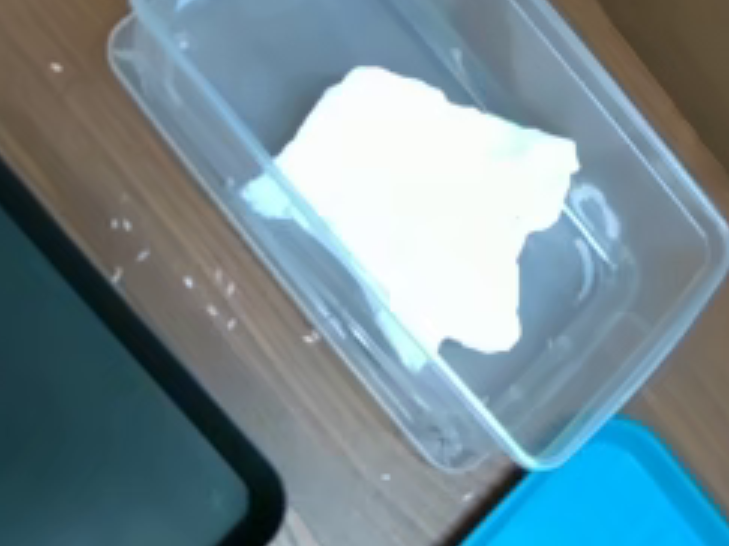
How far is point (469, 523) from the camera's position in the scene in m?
0.57

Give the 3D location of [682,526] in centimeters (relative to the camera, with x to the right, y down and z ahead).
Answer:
(19.7, 15.5, 61.1)

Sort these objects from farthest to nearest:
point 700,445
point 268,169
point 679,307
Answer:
point 700,445 → point 679,307 → point 268,169

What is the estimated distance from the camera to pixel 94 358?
0.51 meters

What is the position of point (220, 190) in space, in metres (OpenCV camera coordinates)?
(-0.080, -0.047, 0.549)

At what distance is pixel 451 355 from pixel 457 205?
0.09 metres

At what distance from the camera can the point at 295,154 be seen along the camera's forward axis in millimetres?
538

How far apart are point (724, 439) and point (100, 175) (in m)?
0.42

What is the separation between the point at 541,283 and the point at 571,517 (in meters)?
0.14

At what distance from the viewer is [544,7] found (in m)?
0.53

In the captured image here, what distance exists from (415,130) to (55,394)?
0.24 metres

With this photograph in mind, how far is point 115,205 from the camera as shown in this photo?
0.53 meters

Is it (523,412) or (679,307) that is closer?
(679,307)

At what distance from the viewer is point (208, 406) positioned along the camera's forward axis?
1.726 ft

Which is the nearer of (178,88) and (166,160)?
(178,88)

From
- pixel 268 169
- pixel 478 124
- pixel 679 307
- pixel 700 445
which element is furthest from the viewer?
pixel 700 445

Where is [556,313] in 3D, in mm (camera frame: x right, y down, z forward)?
(120, 24, 608)

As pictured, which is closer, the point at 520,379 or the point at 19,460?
the point at 19,460

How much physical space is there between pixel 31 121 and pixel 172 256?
0.345ft

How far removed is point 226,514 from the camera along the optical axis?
1.704ft

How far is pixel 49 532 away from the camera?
490 millimetres

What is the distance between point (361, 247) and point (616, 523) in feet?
0.76

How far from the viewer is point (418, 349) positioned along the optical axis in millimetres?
500
